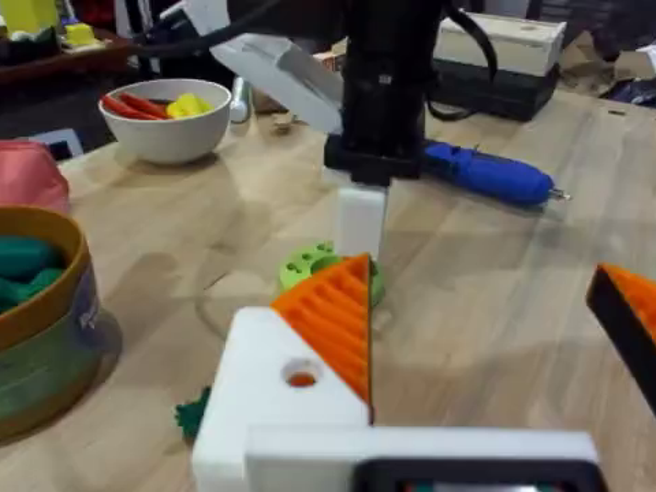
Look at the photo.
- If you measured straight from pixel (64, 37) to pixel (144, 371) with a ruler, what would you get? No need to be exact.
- 143 cm
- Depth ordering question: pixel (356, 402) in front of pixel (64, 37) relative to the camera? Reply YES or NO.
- YES
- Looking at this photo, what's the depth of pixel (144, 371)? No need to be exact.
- 37 cm
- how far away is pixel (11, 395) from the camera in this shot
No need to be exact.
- 30 cm
